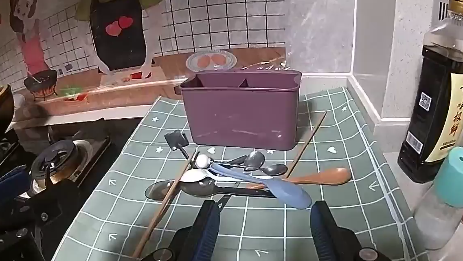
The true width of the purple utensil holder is 18.1cm.
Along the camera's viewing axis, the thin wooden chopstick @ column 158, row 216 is 29.6cm out.
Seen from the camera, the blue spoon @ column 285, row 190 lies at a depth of 31.4cm.
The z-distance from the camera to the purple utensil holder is 37.6cm.
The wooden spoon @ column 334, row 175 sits 34.2cm from the camera.
